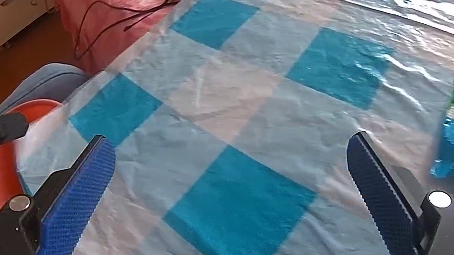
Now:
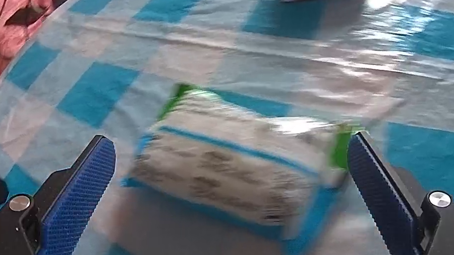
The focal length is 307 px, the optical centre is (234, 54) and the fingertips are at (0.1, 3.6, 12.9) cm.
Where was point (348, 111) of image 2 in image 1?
out of view
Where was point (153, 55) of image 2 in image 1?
[399, 33]
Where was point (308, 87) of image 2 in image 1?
out of view
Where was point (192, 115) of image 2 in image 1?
out of view
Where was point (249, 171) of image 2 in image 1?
out of view
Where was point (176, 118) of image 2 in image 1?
out of view
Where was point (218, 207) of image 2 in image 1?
out of view
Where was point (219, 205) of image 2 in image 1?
out of view
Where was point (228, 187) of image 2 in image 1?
out of view
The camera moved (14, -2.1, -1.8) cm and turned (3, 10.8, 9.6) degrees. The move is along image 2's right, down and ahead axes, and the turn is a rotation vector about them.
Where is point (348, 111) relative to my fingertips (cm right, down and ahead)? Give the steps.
Same point in image 1: out of view, so can't triangulate
Estimated depth ≈ 16.1 cm
Right of the camera ≈ 6.4 cm
Down from the camera ≈ 3.2 cm
From the fingertips = (right, down, depth) − fingertips = (6.4, 3.2, 16.1) − (0.1, 3.6, 12.9) = (6.3, -0.4, 3.2) cm
Is that point where the fingertips would close? no
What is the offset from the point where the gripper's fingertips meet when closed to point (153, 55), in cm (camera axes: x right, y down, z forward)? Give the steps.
Same point in image 1: (399, 33)
Lens distortion: too large to triangulate
Estimated depth ≈ 23.2 cm
Right of the camera = (x − centre x) × depth / focal length = (153 − 234) × 23.2 / 307 = -6.1 cm
Down from the camera = (y − centre y) × depth / focal length = (55 − 54) × 23.2 / 307 = 0.1 cm
From the fingertips = (right, down, depth) − fingertips = (-6.1, 0.1, 23.2) − (0.1, 3.6, 12.9) = (-6.2, -3.5, 10.3) cm
Is that point where the fingertips would close? no
